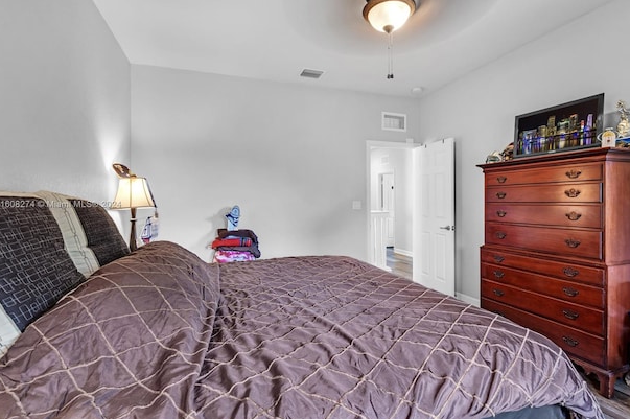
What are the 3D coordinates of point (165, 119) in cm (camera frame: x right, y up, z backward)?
(-164, 99, -343)

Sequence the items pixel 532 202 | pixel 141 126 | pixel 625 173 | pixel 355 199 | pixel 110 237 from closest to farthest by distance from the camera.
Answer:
pixel 110 237 → pixel 625 173 → pixel 532 202 → pixel 141 126 → pixel 355 199

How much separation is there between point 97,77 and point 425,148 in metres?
3.64

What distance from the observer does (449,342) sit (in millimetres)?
1076

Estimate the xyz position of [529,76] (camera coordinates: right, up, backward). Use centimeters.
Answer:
(208, 129, -294)

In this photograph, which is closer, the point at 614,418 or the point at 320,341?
the point at 320,341

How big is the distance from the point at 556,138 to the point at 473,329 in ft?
7.56

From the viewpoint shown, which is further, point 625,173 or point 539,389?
point 625,173

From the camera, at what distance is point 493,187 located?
112 inches

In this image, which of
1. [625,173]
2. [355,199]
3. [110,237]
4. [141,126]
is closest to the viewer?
[110,237]

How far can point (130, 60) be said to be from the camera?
3.24 m

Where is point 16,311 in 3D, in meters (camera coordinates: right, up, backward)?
(-0.79, -0.27, -0.84)

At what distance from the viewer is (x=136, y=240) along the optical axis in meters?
2.88

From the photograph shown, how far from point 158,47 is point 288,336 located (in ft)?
9.98

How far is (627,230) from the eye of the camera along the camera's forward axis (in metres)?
2.07

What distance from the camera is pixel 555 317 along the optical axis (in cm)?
228

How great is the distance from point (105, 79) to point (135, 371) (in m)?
2.48

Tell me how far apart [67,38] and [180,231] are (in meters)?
2.09

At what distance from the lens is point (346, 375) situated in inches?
35.7

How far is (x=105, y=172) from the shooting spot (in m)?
2.53

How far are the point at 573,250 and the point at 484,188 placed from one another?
107 centimetres

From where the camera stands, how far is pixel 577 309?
84.1 inches

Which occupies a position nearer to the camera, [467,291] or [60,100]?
[60,100]
